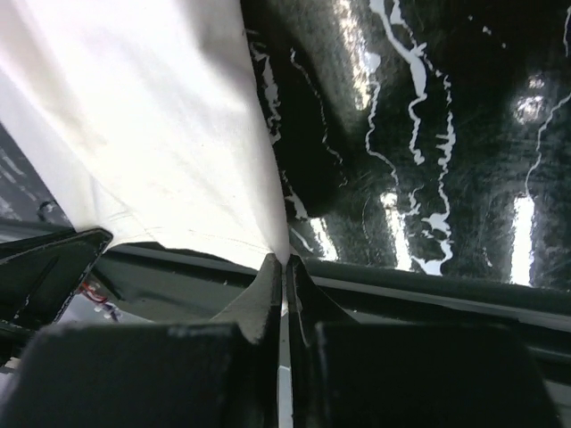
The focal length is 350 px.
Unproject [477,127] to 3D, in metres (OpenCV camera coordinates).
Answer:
(0.059, -0.029, 0.109)

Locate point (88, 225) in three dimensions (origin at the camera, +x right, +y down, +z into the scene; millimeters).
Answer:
(-149, 5, 259)

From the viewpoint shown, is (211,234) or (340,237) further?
(211,234)

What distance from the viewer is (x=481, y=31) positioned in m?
0.092

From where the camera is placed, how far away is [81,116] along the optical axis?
0.595ft

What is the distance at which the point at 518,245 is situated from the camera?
0.433ft

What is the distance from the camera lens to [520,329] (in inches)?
6.77

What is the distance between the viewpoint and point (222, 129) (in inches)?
5.45

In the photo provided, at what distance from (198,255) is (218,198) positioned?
0.120 metres

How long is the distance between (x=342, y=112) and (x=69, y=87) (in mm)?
138

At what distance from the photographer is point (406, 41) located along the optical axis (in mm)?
102

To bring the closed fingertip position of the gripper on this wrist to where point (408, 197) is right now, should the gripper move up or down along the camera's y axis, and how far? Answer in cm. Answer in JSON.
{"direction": "up", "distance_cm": 2.8}

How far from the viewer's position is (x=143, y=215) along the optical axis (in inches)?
8.68

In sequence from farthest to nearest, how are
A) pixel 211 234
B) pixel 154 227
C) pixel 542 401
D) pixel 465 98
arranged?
pixel 154 227, pixel 211 234, pixel 465 98, pixel 542 401

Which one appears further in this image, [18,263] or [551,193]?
[18,263]

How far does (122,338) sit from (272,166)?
11.5cm

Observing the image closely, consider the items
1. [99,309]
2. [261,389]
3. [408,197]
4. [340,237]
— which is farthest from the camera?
[99,309]

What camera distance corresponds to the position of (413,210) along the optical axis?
0.144 m

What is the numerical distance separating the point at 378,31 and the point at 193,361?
4.14 inches

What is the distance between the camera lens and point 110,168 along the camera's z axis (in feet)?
0.657

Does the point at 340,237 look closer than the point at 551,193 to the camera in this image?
No

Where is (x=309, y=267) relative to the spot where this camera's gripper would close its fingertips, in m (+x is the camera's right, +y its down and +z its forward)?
(0.014, 0.011, 0.064)

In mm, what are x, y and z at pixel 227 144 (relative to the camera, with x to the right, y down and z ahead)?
(-25, -30, 141)

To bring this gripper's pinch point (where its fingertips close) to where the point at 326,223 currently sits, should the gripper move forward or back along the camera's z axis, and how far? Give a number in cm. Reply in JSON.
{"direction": "forward", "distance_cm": 2.4}

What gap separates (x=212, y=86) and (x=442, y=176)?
9.0cm

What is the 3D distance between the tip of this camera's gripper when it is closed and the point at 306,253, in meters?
0.051
